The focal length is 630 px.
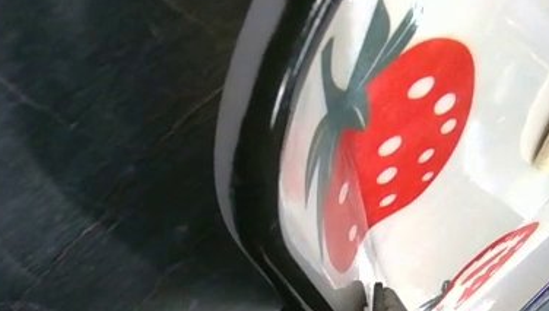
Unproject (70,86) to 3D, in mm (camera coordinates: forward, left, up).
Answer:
(69, 21, 7)

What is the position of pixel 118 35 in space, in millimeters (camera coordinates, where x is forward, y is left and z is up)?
(69, 16, 12)

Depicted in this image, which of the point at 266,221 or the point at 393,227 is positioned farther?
the point at 393,227

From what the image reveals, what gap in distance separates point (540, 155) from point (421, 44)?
97 mm

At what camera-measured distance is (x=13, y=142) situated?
0.228 ft

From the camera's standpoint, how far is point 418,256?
0.561 ft

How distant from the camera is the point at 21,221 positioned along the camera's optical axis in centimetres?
7.8

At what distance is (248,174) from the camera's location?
0.072m

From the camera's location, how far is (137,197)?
0.088 meters

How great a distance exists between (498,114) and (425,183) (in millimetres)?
23

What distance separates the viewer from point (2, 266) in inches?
3.17

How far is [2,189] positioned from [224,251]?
4.6 cm

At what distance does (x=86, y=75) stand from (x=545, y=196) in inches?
7.64

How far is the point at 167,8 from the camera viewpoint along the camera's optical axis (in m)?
0.070

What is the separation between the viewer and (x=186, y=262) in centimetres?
10.6

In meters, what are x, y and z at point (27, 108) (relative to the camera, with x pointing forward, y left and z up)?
(0.068, 0.025, 0.004)

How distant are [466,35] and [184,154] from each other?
0.052m

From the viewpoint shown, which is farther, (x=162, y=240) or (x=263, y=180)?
(x=162, y=240)

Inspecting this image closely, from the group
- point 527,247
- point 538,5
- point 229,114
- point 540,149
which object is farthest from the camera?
point 527,247

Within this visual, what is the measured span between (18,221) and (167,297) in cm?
3.8

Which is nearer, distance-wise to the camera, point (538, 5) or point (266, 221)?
point (266, 221)

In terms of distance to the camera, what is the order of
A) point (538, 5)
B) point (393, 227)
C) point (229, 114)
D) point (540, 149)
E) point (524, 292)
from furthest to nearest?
1. point (524, 292)
2. point (540, 149)
3. point (393, 227)
4. point (538, 5)
5. point (229, 114)

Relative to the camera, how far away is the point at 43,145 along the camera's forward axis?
72 mm
